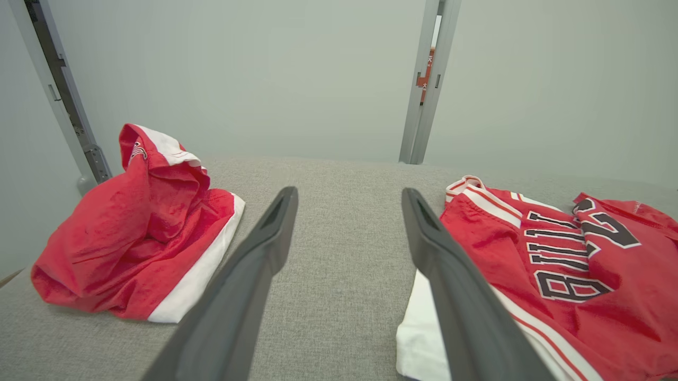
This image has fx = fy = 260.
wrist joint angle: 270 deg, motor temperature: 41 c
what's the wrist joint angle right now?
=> 270 deg
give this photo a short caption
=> gripper over red and white sportswear
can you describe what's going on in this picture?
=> two bits of red and white clothing are lying on a grey fabric-covered surface, one crumpled on the left and one spread out more on the right with black lettering on it. the gripper's two grey fingers reach in from the bottom between them. behind is a plain pale wall or panel with metal strips.
Pick the farther one: the spot at pixel (179,14) or the spot at pixel (582,242).
=> The spot at pixel (179,14).
What distance separates the garment at (571,264) from the camera? No need to be exact. Write numbers in words.
=> Twenty-three centimetres.
